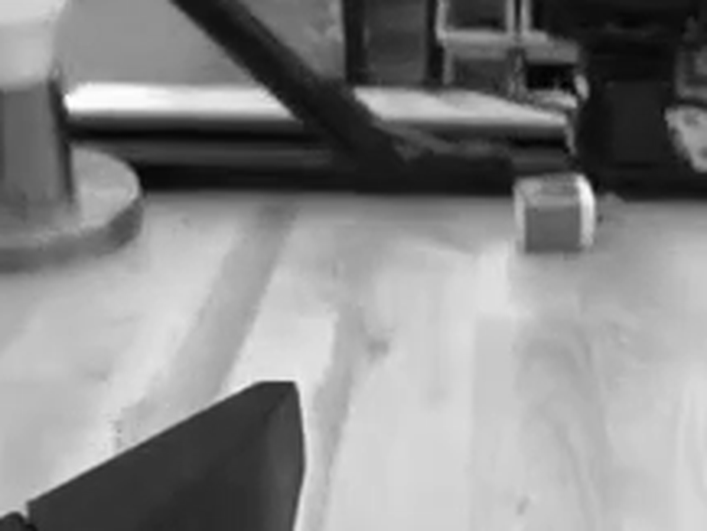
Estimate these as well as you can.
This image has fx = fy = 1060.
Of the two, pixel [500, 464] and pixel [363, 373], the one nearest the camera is pixel [500, 464].
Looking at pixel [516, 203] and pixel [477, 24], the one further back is pixel [477, 24].
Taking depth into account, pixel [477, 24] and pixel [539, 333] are 1979 millimeters apart.
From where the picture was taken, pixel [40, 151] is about 504 millimeters away.
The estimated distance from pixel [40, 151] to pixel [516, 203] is 220 millimeters.
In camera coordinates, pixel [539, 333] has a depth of 436 millimeters.
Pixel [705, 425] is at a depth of 373 millimeters.
